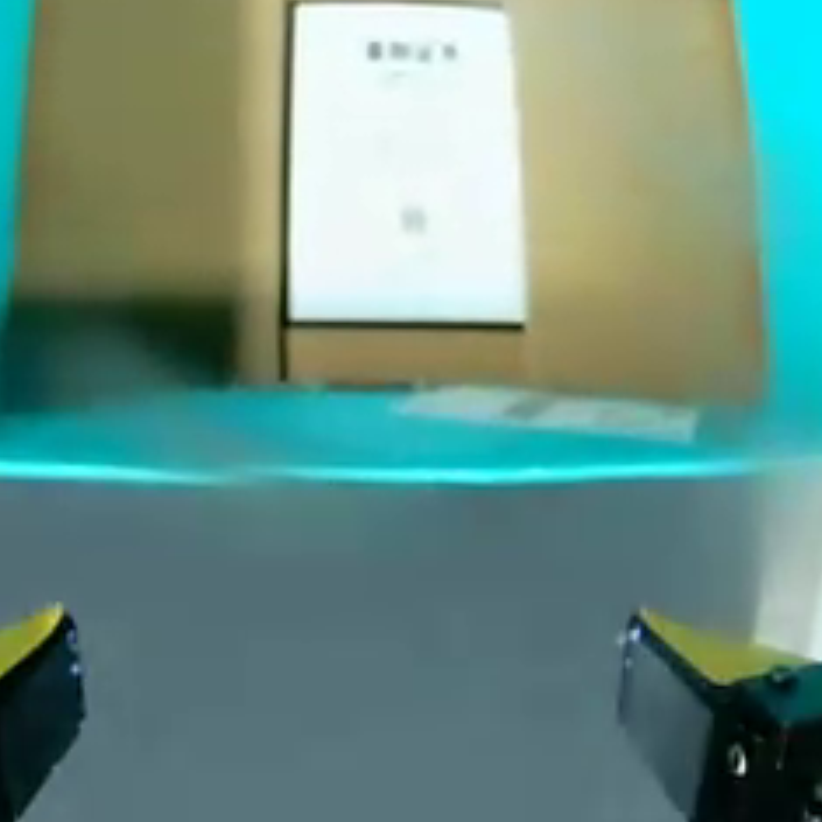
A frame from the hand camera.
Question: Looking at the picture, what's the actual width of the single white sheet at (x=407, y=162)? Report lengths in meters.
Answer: The estimated width of the single white sheet at (x=407, y=162) is 0.112 m.

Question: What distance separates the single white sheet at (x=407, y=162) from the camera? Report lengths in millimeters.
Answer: Along the camera's viewing axis, the single white sheet at (x=407, y=162) is 345 mm out.

